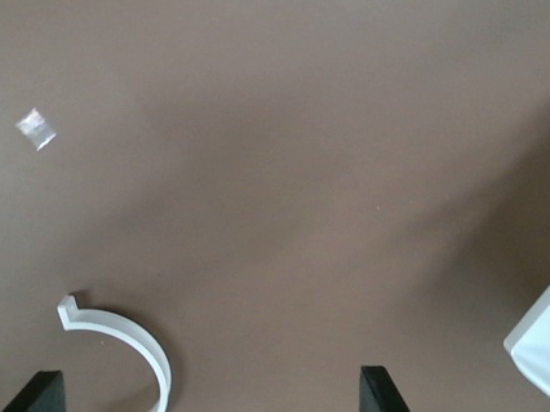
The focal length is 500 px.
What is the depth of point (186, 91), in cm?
42.7
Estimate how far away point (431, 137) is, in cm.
43.5
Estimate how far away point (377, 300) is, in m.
0.488
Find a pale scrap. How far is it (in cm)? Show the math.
Position in the image: (34, 131)
Edge pixels: (25, 117), (48, 143)
Apparent size = √((48 - 25)² + (143 - 117)²) = 35 px
True size ≈ 3.0 cm
Depth = focal length × true size / apparent size = 500 × 3.0 / 35 = 42.9 cm
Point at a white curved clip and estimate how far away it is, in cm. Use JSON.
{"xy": [163, 373], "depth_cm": 49.9}
